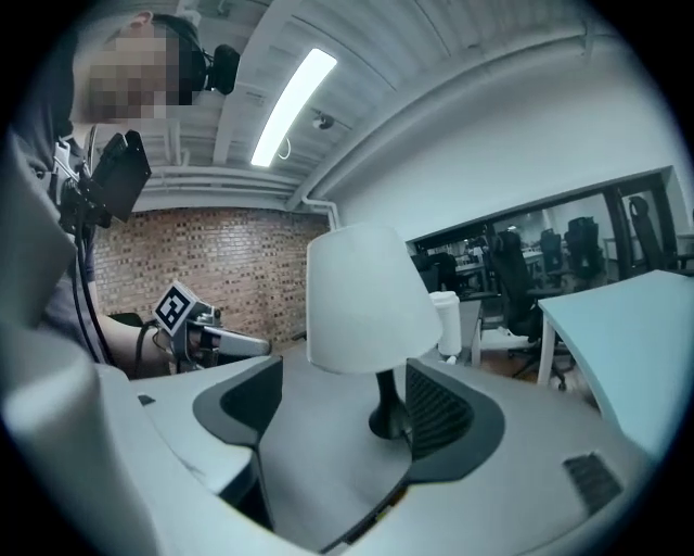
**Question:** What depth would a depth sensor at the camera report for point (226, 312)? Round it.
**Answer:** 1.6m.

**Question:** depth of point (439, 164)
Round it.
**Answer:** 1.4m.

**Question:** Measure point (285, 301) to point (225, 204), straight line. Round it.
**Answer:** 1.6m.

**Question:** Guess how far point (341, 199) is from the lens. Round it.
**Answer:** 2.6m.

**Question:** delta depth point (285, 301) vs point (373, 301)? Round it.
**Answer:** 2.0m.

